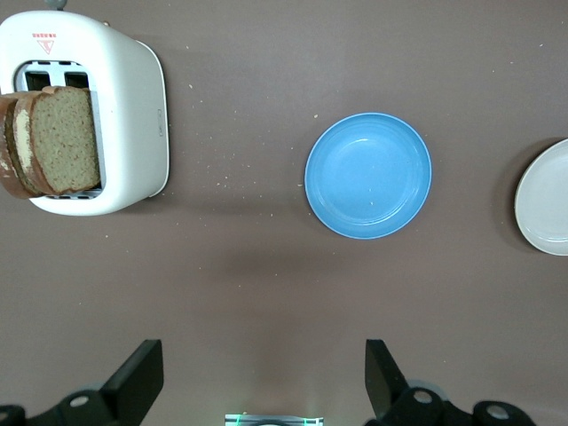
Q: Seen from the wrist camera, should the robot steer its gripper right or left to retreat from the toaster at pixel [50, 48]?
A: Right.
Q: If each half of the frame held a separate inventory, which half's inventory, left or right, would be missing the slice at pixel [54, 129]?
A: Right.
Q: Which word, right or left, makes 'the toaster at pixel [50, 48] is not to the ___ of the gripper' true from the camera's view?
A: Right.
